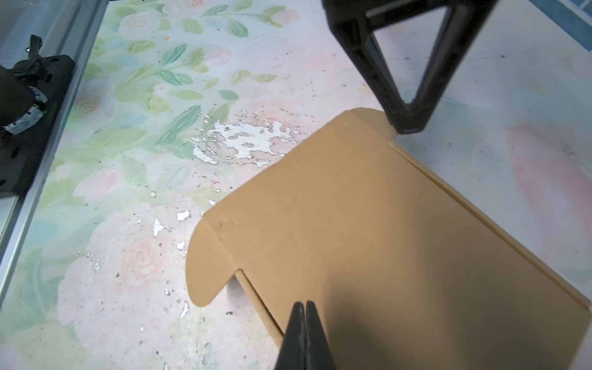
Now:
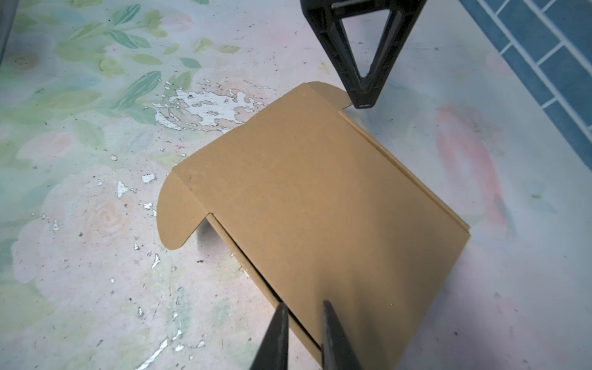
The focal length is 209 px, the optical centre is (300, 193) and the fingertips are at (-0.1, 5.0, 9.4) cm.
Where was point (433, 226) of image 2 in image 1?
[531, 299]
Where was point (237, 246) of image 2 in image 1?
[267, 312]
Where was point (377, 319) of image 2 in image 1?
out of view
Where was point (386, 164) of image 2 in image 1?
[455, 208]
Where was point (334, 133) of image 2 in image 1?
[385, 169]
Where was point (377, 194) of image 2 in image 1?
[446, 250]
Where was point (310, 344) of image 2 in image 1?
out of view
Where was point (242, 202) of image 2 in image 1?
[277, 258]
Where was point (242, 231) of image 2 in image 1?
[274, 294]
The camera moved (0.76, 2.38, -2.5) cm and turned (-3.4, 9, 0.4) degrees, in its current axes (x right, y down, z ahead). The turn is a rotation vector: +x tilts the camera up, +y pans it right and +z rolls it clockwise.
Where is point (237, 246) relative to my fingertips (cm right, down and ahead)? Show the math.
In image 1: (267, 312)
Lens distortion: small
Without the rotation = (267, 312) rotated by (3.4, -9, -0.4) degrees = (235, 300)
Disparity in y = 300 - 246 = 54 px
Pixels from centre = 300 - 193 = 107 px
Depth = (focal length * move down - pixels from centre * move ahead) / disparity = (209 * 2.38 - 107 * (-2.5)) / 54 = (497.42 - (-267.5)) / 54 = 764.92 / 54 = 14.2 cm
Right of the camera ≈ -4.3 cm
Down from the camera ≈ 3.4 cm
Offset = (right, down, depth) - fingertips = (-4.3, 3.4, 14.2) - (-0.1, 5.0, 9.4) = (-4.2, -1.6, 4.8) cm
Between the fingers? no
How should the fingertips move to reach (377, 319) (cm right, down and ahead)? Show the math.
In image 1: out of view, so can't triangulate
Depth ≈ 14.1 cm
Right of the camera ≈ 5.1 cm
Down from the camera ≈ 7.9 cm
Offset = (right, down, depth) - fingertips = (5.1, 7.9, 14.1) - (-0.1, 5.0, 9.4) = (5.2, 2.9, 4.7) cm
Between the fingers? no
